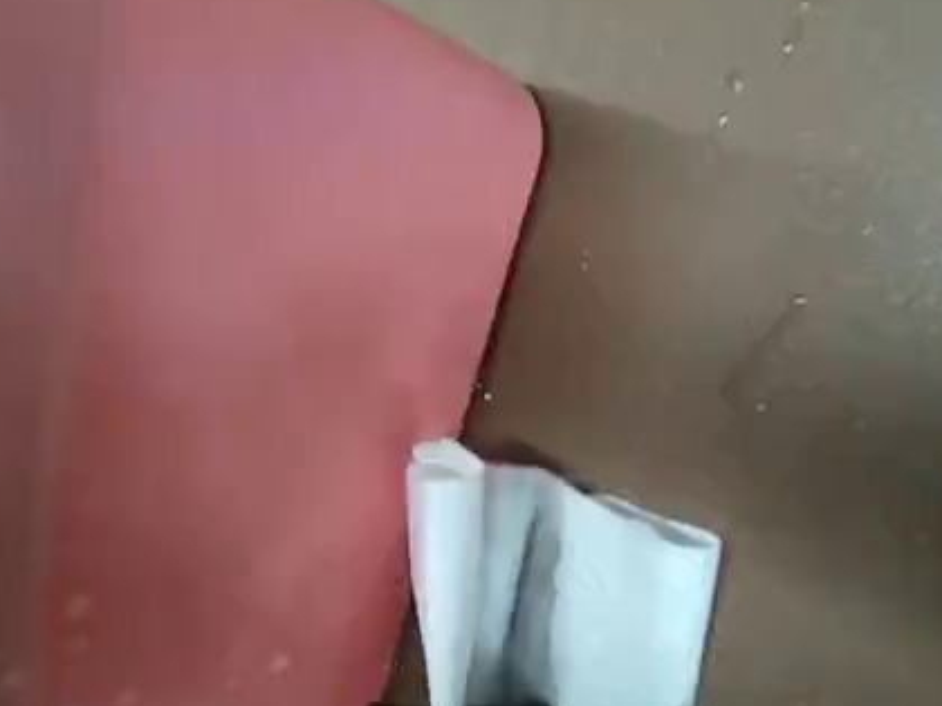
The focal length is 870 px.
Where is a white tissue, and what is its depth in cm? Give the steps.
Position in the image: (564, 597)
Edges: (417, 601), (693, 693)
Apparent size = sqrt((693 - 417)^2 + (693 - 601)^2) = 291 px
Actual size: about 4.9 cm
Depth = focal length * actual size / apparent size = 870 * 4.9 / 291 = 14.6 cm
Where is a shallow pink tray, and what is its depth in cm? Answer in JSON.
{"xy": [216, 200], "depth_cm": 9.9}
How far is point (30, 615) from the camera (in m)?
0.102
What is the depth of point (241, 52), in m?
0.093
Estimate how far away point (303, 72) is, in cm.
10.1
